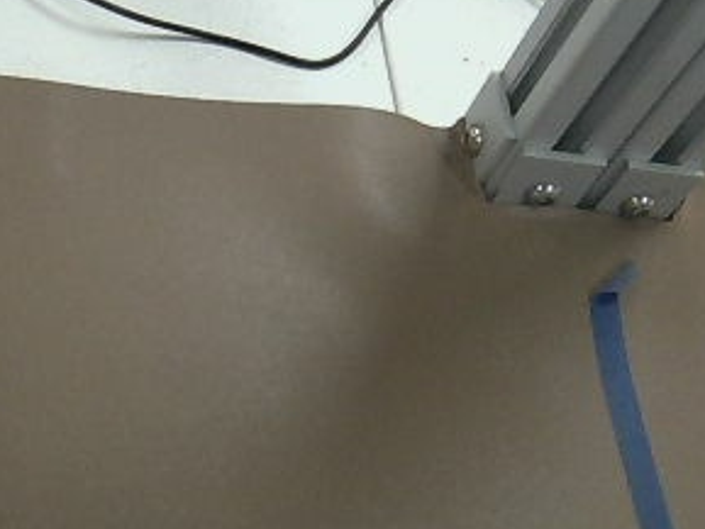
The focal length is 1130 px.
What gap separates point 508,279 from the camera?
12.95 inches

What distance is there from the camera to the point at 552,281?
33.4 centimetres

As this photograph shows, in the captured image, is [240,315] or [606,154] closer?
[240,315]

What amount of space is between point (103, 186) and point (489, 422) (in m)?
0.119

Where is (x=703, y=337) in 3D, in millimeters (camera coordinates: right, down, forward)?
(101, 21, 341)

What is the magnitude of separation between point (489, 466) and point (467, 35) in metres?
0.326

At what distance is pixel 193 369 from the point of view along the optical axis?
0.276 meters

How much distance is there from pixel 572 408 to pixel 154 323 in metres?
0.114

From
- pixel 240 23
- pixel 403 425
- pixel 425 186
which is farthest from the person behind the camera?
pixel 240 23

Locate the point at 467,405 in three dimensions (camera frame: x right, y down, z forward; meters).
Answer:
(0.029, 0.037, 0.298)

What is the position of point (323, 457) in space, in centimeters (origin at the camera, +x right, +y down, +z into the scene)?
(-0.7, 4.7, 27.5)

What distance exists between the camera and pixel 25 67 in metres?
0.463

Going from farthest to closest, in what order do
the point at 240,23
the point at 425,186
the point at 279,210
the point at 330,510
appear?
1. the point at 240,23
2. the point at 425,186
3. the point at 279,210
4. the point at 330,510

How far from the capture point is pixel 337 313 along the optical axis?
30.1 centimetres

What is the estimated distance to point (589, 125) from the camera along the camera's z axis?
0.324 meters

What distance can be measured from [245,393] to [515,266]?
9.6 centimetres

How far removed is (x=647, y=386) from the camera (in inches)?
12.71

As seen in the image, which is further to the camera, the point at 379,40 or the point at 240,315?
the point at 379,40

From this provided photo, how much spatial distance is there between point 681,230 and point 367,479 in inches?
5.73

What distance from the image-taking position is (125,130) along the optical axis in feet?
1.030

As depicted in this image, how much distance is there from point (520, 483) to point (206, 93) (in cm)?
26.0

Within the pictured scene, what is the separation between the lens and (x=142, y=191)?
0.995 feet

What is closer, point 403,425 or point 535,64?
point 403,425
